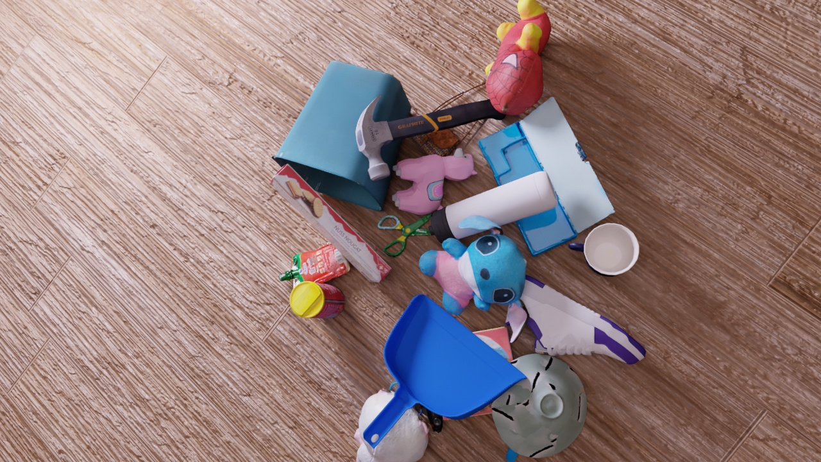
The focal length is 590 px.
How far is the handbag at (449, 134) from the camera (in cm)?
115.2
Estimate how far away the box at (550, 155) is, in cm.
107.8
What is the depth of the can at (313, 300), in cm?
111.8
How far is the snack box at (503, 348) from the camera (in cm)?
106.2
